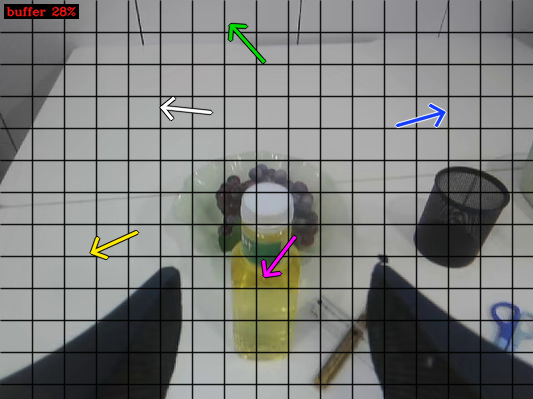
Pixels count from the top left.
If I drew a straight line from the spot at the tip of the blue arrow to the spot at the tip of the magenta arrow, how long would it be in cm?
roughly 63.2 centimetres

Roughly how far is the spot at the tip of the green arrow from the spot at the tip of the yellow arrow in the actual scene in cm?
roughly 72.5 centimetres

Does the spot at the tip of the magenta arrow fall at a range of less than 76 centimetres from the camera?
yes

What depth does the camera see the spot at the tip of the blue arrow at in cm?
roughly 81.4 centimetres

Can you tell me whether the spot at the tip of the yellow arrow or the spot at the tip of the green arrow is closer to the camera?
the spot at the tip of the yellow arrow

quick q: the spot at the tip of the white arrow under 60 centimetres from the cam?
no

